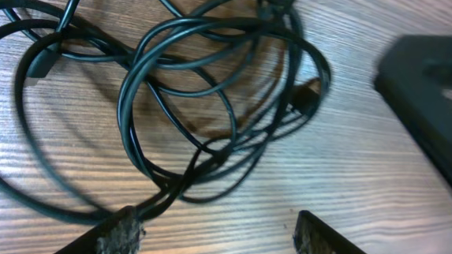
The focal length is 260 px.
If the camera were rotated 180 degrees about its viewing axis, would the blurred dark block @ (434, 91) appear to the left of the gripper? Yes.
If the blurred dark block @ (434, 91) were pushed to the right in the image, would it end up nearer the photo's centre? No.
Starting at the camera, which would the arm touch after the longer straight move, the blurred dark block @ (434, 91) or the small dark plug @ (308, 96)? The small dark plug.
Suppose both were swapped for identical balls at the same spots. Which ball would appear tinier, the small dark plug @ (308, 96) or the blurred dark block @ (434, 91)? The small dark plug.
